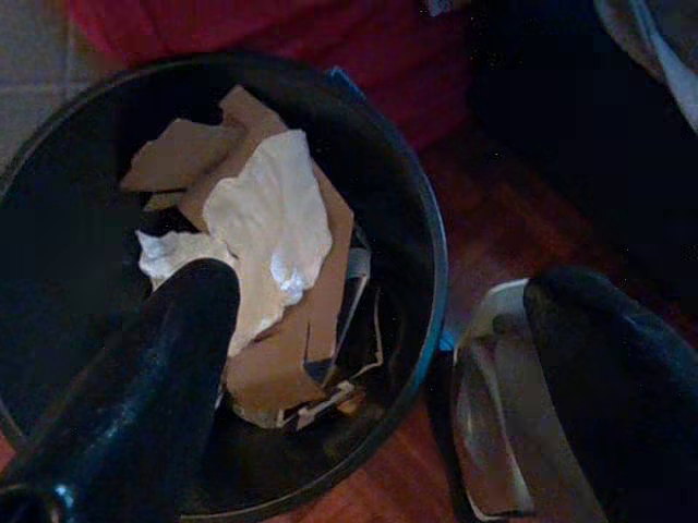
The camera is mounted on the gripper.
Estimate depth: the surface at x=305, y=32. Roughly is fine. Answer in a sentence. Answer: The range from the camera to the surface at x=305, y=32 is 27 cm.
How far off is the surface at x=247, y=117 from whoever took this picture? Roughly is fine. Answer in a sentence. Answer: From the lens, the surface at x=247, y=117 is about 28 cm away.
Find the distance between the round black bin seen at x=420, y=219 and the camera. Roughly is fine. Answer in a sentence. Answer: The z-distance from the camera to the round black bin seen at x=420, y=219 is 24 cm.
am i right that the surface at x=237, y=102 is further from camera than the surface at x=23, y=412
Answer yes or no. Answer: yes
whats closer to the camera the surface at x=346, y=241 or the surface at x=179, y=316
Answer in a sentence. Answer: Measured from the camera, the closer of the surface at x=346, y=241 and the surface at x=179, y=316 is the surface at x=179, y=316.
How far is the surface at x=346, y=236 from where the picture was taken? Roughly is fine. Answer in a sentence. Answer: Looking through the camera, the surface at x=346, y=236 is about 29 cm away.
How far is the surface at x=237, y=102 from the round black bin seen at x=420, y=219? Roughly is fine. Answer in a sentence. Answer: The estimated distance from the round black bin seen at x=420, y=219 to the surface at x=237, y=102 is 14 cm.
